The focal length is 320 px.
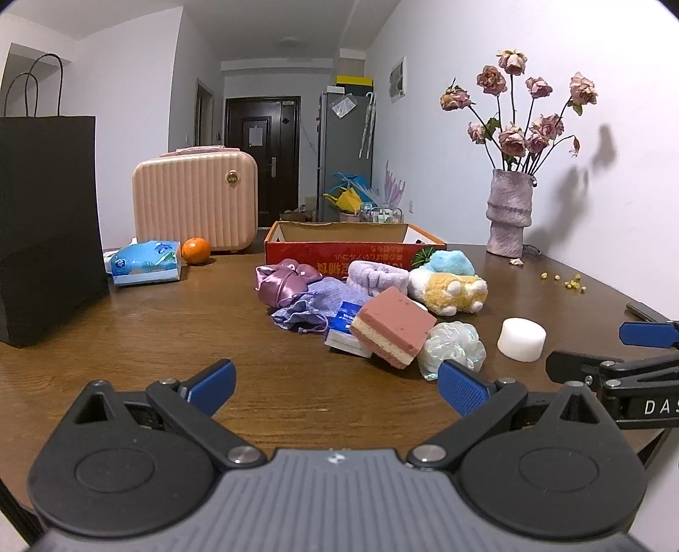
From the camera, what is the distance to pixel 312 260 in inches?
21.75

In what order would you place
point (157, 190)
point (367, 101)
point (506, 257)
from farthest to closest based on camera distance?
point (367, 101) > point (506, 257) > point (157, 190)

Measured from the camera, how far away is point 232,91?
13.537ft

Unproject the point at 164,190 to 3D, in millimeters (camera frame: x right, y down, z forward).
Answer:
(-402, -218, 637)

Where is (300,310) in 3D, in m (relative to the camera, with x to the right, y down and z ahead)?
(-0.046, 0.032, 0.389)

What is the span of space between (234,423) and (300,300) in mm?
202

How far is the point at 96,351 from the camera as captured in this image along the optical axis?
305 mm

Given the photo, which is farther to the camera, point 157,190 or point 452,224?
point 452,224

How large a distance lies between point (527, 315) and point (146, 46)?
3.53m

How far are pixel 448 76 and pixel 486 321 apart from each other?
5.267 ft

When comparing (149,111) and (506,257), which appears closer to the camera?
(506,257)

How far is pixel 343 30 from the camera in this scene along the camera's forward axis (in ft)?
9.21

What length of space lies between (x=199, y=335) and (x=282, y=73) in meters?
5.07

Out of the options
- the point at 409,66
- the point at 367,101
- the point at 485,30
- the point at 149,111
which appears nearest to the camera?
the point at 485,30

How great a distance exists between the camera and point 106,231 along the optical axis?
2.56 metres

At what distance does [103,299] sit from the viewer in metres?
0.45

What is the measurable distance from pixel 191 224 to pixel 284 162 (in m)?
4.46

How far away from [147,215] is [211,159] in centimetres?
20.5

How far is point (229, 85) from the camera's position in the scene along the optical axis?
4076 mm

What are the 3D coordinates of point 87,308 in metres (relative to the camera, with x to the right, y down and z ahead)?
(-0.425, 0.040, 0.413)

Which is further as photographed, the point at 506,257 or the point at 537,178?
the point at 537,178

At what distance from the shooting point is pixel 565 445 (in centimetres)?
5.1

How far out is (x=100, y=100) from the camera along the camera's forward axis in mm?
2070
